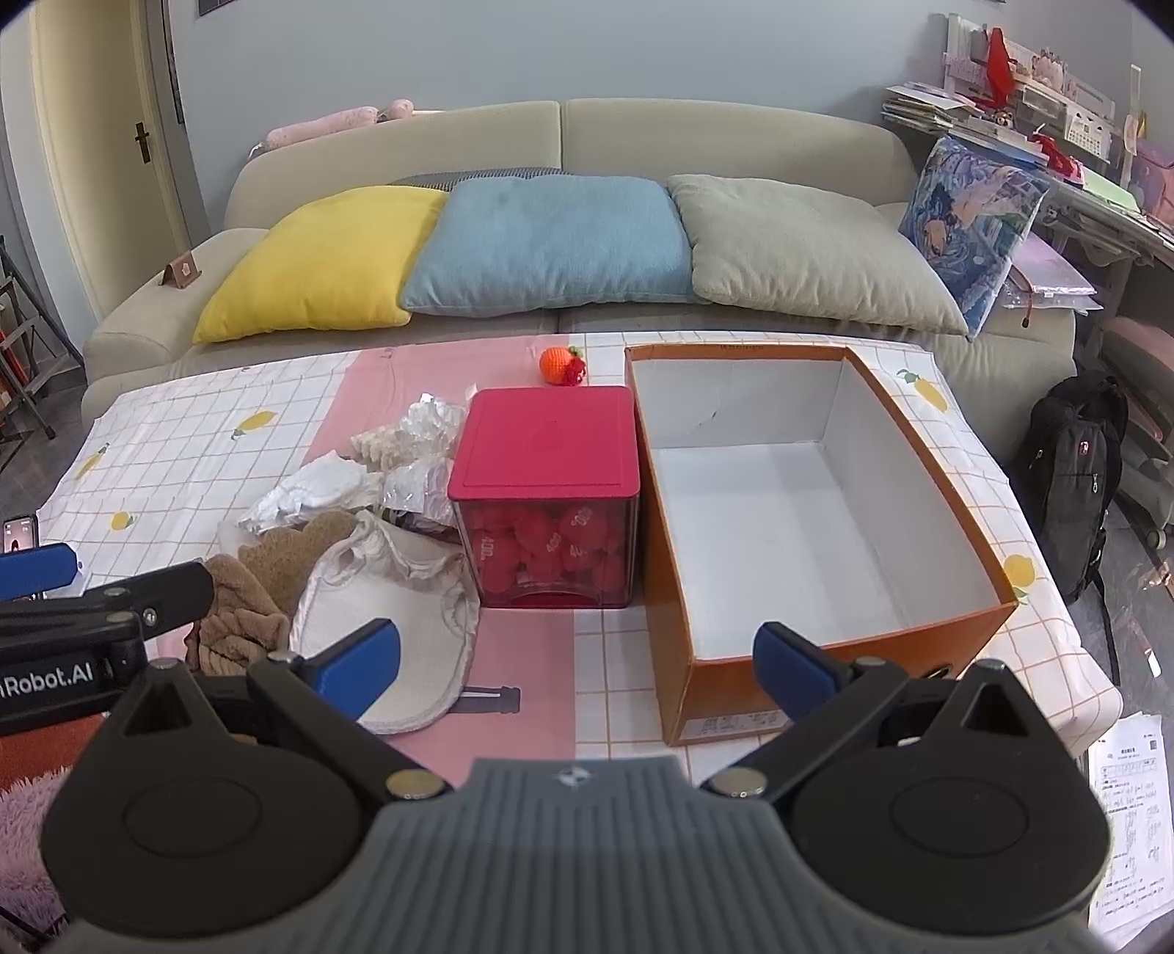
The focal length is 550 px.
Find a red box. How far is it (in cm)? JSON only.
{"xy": [544, 488], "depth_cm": 32.9}
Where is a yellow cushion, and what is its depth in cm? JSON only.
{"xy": [332, 266], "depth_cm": 72.3}
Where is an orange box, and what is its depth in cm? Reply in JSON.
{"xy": [792, 498], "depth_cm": 47.1}
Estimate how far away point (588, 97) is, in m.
1.204
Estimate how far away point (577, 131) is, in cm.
114.0
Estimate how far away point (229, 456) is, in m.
0.560
